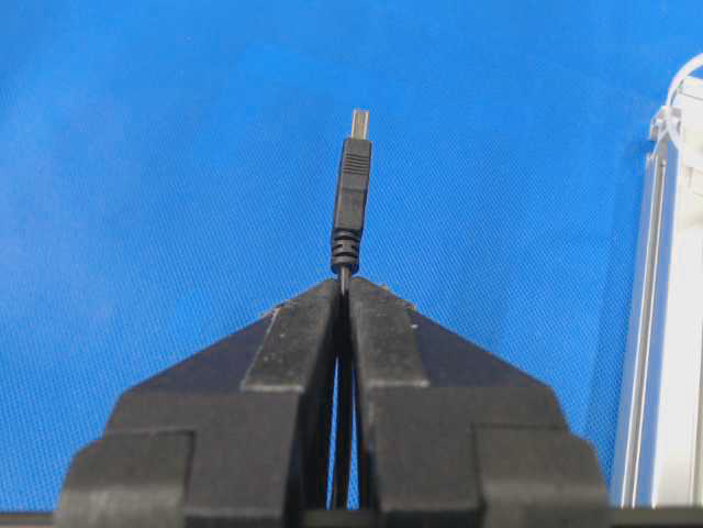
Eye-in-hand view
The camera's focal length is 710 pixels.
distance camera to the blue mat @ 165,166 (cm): 28.4
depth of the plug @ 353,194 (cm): 16.6
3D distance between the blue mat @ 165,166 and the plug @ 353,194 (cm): 14.1
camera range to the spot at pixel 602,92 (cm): 32.1
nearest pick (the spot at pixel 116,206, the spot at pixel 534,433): spot at pixel 534,433
